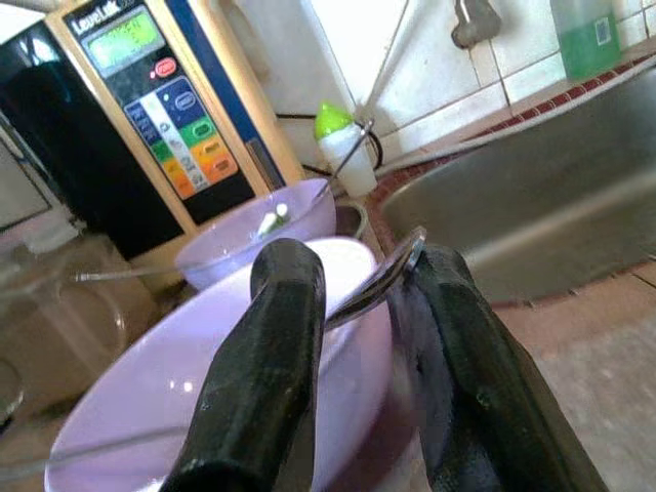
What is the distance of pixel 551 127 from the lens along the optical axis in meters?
0.482

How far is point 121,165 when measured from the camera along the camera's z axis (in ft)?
1.330

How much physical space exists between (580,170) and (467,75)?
190mm

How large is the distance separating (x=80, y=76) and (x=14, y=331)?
231 mm

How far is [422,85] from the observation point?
0.552 metres

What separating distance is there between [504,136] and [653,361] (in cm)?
38.9

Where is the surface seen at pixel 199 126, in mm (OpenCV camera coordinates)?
(-125, -116, 396)

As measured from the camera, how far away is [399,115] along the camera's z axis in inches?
22.18

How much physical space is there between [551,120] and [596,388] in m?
0.420

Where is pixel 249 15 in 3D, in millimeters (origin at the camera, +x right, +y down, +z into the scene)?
(-100, -290, 514)

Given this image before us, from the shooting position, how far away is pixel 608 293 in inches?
7.36

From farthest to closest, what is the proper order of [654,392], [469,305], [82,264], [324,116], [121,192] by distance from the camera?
[324,116]
[121,192]
[82,264]
[654,392]
[469,305]

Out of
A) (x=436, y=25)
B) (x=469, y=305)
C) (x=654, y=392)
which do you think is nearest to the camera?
(x=469, y=305)

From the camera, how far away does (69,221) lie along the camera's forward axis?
0.341m

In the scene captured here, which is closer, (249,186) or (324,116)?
(249,186)

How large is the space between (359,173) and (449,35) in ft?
0.752

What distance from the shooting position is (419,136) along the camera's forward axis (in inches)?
22.59

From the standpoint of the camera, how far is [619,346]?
15.9 centimetres

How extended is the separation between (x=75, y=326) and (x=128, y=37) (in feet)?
0.838

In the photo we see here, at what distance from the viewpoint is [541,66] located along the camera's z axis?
55.0 centimetres

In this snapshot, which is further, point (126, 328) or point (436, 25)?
point (436, 25)

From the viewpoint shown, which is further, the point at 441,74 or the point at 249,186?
the point at 441,74

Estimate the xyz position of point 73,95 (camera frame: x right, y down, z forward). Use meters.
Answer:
(-0.238, -0.141, 0.382)
